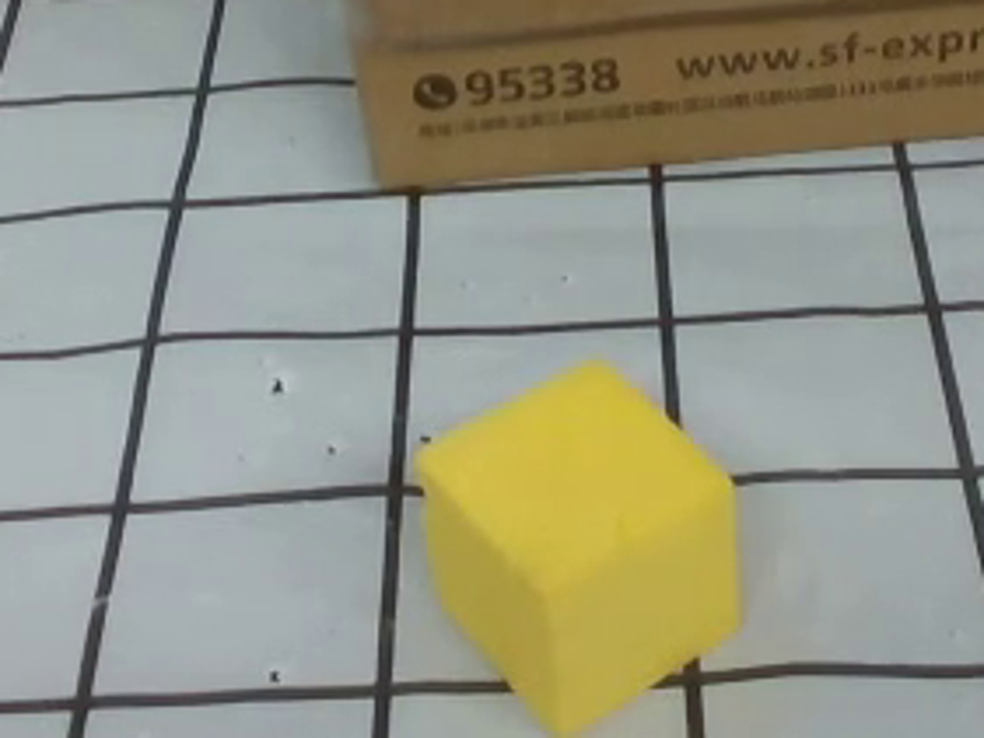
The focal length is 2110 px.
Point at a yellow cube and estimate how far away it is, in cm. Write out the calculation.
Position in the image: (576, 536)
Edge pixels: (501, 407), (669, 673)
Span in the image = √((669 − 501)² + (673 − 407)²) = 315 px
True span ≈ 4.6 cm
Distance = focal length × true span ÷ span in the image = 2110 × 4.6 ÷ 315 = 30.8 cm
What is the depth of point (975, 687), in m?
0.30
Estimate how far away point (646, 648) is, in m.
0.30
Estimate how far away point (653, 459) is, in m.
0.30
